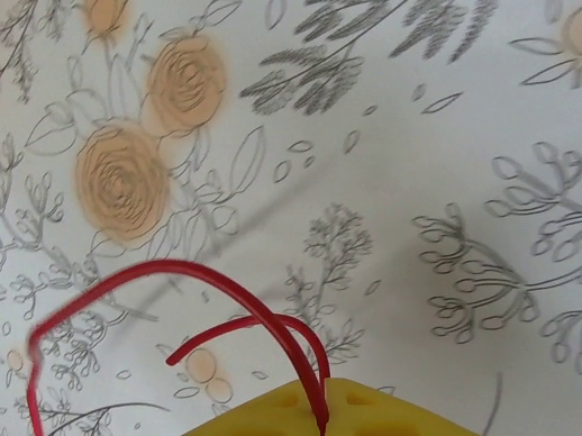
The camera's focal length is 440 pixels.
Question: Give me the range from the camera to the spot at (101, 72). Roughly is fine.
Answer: about 15 cm

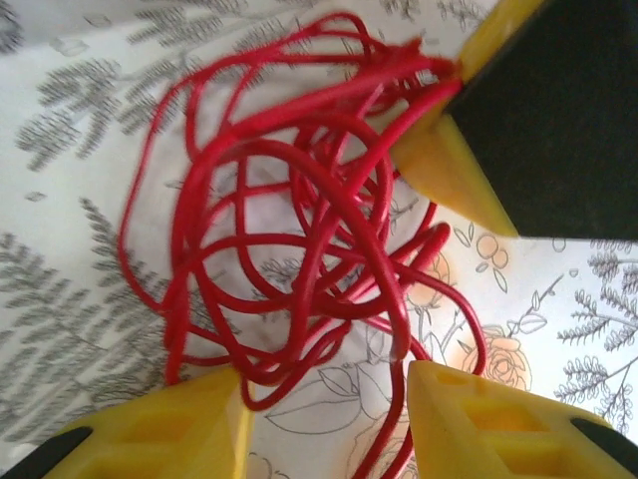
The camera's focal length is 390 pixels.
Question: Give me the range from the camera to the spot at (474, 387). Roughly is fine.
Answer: about 7 cm

